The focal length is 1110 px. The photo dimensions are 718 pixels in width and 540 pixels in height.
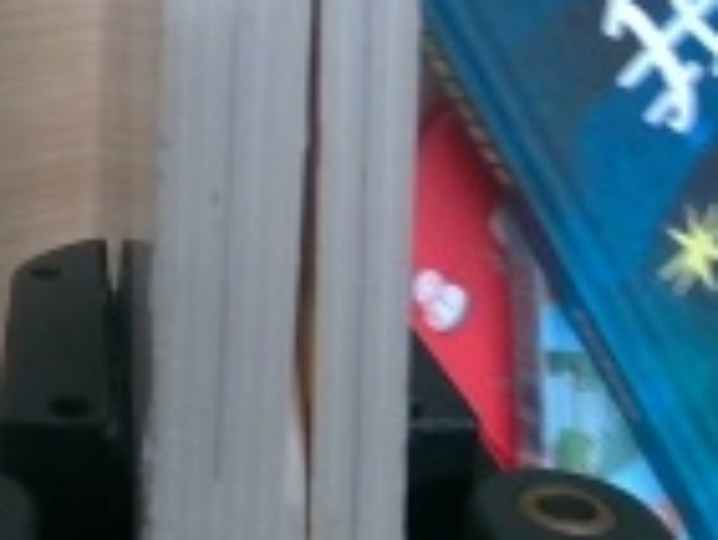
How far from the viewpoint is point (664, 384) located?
0.239m

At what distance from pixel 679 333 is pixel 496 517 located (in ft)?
0.553

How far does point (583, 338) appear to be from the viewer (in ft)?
0.759

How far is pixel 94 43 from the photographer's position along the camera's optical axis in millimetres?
201

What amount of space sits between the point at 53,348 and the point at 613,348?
159mm

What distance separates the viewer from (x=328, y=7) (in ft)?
0.229

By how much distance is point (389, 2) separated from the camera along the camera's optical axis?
71 mm

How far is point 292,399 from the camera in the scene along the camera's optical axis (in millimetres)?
71

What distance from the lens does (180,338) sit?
0.221 ft

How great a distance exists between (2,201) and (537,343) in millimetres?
109

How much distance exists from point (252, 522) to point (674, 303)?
180 millimetres

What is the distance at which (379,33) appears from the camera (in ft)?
0.233

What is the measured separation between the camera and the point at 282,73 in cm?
6.9

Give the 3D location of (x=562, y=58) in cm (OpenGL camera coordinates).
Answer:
(3.4, 3.8, -21.6)

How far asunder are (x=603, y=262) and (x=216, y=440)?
0.550ft

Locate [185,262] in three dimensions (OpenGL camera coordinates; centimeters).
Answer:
(-1.1, 0.0, -6.7)

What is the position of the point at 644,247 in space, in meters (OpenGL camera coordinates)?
(0.052, 0.004, -0.231)
